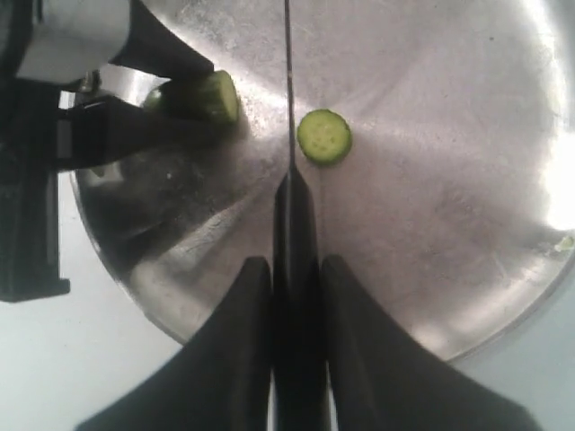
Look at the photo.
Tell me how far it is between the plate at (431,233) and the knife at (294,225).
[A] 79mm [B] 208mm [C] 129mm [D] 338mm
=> [C]
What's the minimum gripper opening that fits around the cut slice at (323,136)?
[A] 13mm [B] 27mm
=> [B]
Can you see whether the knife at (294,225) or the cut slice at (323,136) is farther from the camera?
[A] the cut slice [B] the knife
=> [A]
